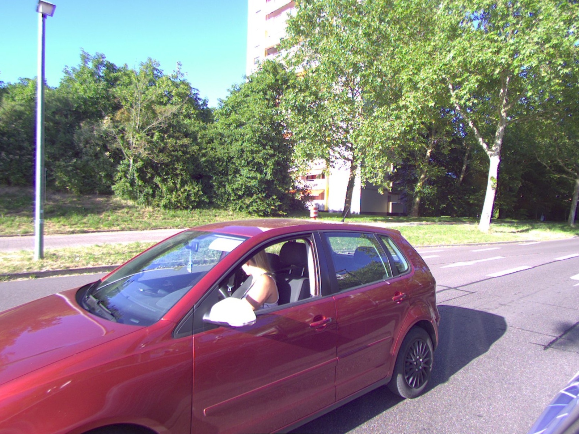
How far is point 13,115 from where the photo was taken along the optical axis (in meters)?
19.9

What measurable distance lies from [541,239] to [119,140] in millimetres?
24980

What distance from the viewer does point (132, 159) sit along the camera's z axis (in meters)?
19.1

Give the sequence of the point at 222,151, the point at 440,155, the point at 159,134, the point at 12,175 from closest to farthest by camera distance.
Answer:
the point at 12,175, the point at 159,134, the point at 222,151, the point at 440,155

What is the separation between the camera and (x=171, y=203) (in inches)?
777

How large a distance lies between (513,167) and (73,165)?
4435 cm

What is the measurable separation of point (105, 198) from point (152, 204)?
2347mm

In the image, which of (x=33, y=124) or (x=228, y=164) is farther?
(x=228, y=164)

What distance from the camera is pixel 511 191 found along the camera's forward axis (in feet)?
141

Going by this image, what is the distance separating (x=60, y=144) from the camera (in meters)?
19.2

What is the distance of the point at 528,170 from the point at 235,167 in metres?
42.6

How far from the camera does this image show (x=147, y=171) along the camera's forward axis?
64.9 ft

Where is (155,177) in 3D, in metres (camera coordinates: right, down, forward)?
(-7.30, -2.10, 19.36)

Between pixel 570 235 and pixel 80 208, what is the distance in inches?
1225

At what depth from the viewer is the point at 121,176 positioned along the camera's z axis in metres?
19.3

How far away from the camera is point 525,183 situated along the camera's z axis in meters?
50.5

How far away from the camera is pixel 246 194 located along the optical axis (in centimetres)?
2221

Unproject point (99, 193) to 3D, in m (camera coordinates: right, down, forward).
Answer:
(-10.23, -1.22, 19.09)

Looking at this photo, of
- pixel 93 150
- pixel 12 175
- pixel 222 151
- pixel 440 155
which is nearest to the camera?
pixel 12 175

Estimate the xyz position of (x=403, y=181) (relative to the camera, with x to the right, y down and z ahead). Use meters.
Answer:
(13.81, -4.21, 43.91)

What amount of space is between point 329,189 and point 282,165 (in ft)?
83.5

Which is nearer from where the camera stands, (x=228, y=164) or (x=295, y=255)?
(x=295, y=255)

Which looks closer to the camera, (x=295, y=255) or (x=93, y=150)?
(x=295, y=255)
